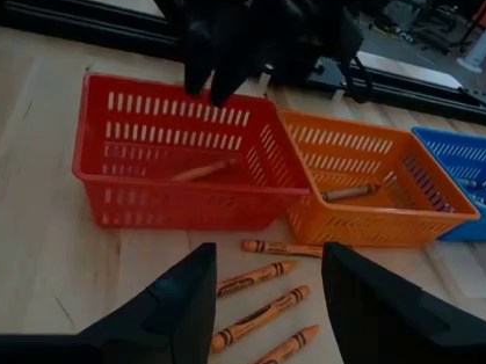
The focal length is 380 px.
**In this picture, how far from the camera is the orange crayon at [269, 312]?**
Close to 24.1 centimeters.

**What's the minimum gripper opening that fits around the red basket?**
My estimate is 15.2 centimeters.

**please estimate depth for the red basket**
The red basket sits about 31.6 centimeters away.

